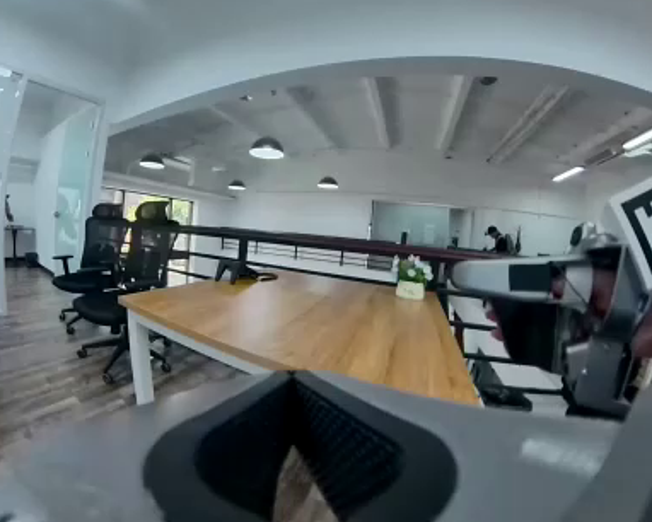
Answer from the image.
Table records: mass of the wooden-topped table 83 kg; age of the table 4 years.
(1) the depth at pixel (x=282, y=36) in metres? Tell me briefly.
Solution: The distance between the lens and pixel (x=282, y=36) is 1.53 m.
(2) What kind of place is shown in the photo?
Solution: It is an open office-like space with white walls and a wood-look floor.
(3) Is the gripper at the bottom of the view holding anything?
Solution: No, the gripper at the bottom of the view doesn't appear to be holding anything.
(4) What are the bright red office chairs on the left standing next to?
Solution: The office chairs on the left are black, not red, and they stand next to a table.
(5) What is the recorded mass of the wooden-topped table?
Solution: 83 kg
